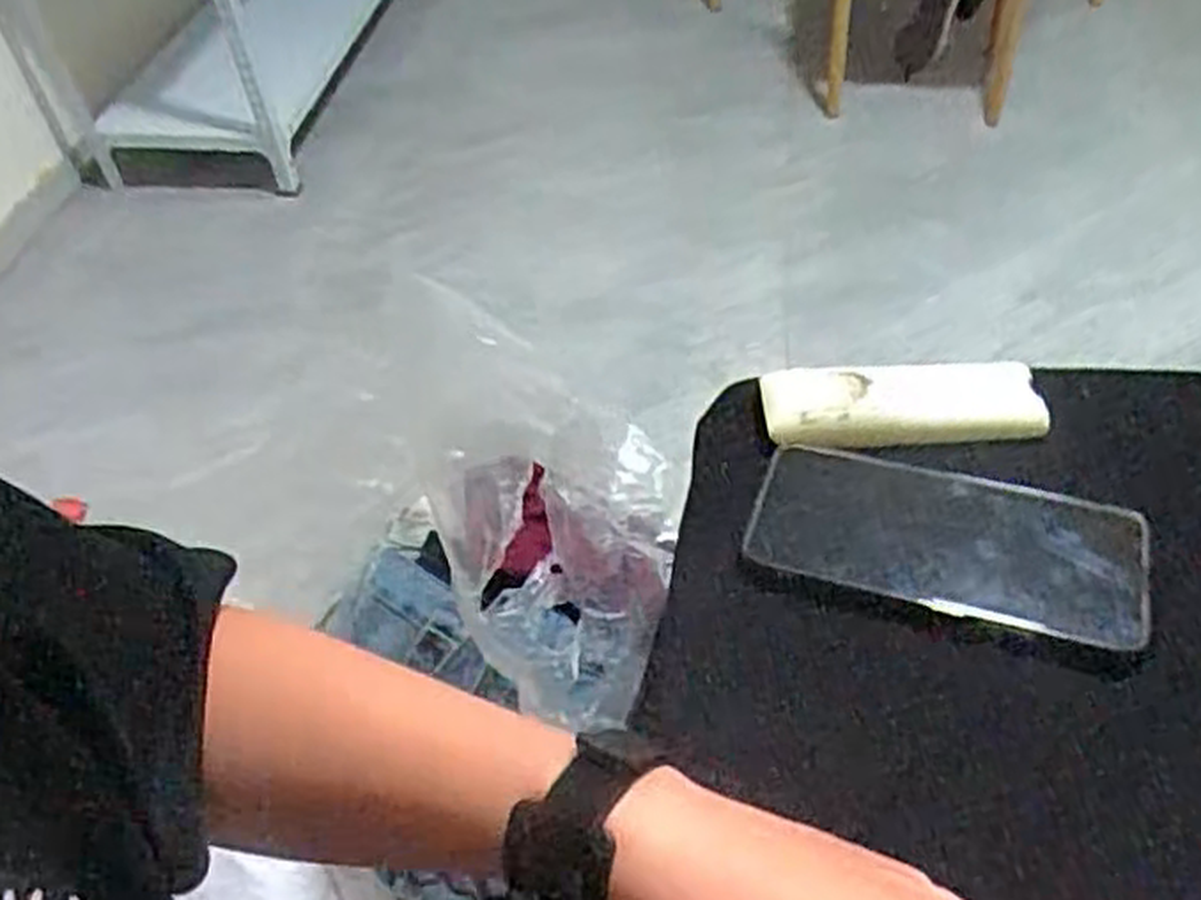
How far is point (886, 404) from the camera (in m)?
0.494
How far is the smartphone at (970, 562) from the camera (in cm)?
44.9
